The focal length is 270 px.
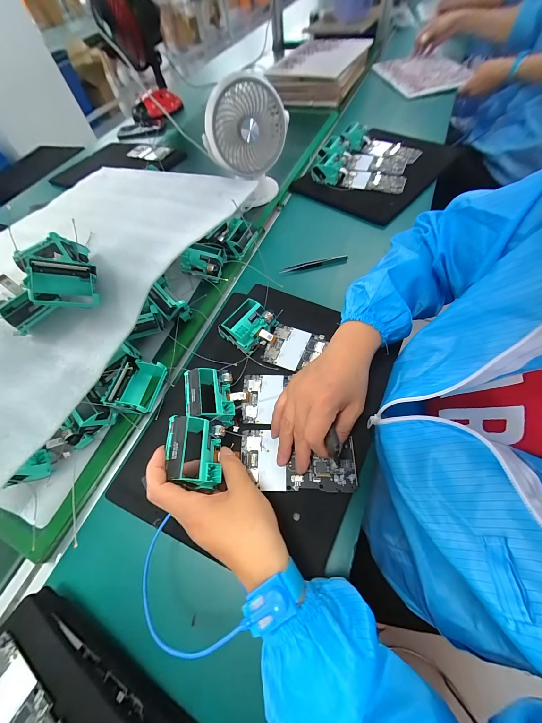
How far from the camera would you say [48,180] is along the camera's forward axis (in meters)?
0.816

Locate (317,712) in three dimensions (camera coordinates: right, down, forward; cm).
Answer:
(2.9, 21.7, 16.7)

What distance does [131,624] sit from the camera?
272 millimetres

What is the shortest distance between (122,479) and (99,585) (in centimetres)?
10.3

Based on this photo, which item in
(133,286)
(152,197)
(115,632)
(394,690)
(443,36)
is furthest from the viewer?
(443,36)

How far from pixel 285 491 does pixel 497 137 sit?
115.7 cm

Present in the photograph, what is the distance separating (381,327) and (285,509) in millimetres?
227

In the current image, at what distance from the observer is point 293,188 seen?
641mm

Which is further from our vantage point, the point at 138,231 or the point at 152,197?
the point at 152,197

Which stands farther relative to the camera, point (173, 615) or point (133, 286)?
point (133, 286)

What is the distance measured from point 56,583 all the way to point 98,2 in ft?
4.600

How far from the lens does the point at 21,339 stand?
0.364 metres

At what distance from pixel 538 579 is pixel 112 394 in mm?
415

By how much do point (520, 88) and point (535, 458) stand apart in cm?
112.7

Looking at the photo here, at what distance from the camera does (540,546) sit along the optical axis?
15.7 cm

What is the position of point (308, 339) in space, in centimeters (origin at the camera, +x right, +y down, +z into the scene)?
(5.4, -3.1, 39.3)

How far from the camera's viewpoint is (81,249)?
1.284 ft

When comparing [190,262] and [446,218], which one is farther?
[190,262]

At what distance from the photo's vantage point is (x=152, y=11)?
0.919m

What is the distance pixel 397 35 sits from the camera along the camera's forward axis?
1481 millimetres

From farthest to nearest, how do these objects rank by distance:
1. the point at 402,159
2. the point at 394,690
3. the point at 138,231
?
1. the point at 402,159
2. the point at 138,231
3. the point at 394,690

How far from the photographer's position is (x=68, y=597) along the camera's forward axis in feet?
0.922

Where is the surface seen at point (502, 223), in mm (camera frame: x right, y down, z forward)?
(214, -127, 250)
